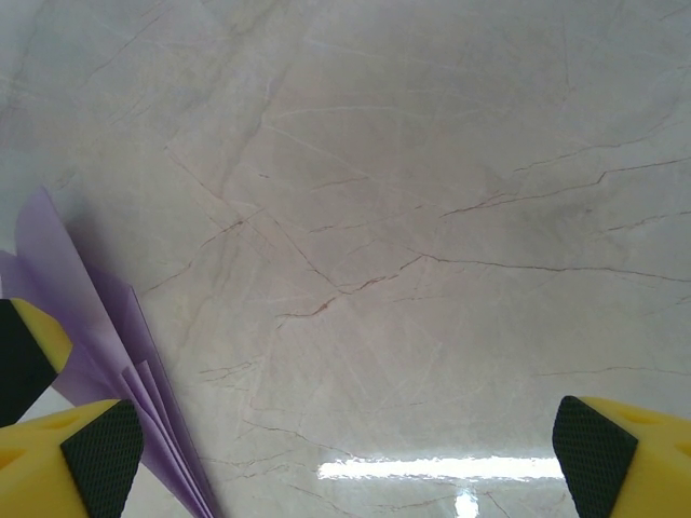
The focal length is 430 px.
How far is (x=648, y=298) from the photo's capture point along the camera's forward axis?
0.125 meters

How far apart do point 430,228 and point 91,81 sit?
0.657 feet

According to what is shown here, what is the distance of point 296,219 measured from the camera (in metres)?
0.175

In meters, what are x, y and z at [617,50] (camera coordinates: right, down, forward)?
(0.083, -0.063, 0.126)

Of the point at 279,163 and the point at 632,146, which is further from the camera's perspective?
the point at 279,163

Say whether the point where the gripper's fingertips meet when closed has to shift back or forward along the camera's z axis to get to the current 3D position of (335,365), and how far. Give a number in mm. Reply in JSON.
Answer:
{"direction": "forward", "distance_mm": 78}

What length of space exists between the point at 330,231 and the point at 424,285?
0.043 meters

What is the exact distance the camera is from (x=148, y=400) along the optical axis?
0.212 metres

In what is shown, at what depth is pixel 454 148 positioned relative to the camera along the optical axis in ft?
0.482

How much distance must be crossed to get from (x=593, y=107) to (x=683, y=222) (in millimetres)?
43

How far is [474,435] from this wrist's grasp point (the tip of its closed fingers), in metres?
0.077

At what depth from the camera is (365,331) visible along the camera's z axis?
6.48 inches

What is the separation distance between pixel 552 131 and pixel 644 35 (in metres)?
0.034

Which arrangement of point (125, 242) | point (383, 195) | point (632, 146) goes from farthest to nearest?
point (125, 242)
point (383, 195)
point (632, 146)

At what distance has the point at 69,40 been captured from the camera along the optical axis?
23.1 cm

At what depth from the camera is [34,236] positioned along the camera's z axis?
9.49 inches

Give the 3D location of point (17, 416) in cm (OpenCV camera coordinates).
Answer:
(-11.6, 5.6, 15.1)

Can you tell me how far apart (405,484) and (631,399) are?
83 mm

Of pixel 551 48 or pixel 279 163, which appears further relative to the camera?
pixel 279 163

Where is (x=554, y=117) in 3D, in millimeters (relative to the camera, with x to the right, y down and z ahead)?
(68, -46, 134)

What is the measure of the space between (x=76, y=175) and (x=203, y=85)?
10.0 centimetres

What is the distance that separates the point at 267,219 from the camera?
181mm

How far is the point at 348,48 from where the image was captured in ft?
0.531

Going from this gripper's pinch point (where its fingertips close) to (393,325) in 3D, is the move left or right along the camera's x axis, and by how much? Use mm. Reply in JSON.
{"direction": "right", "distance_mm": 18}

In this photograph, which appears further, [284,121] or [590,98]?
[284,121]

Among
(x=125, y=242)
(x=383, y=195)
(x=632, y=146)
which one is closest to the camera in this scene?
(x=632, y=146)

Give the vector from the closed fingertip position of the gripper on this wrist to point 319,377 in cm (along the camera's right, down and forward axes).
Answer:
(-1.0, 1.3, 8.1)
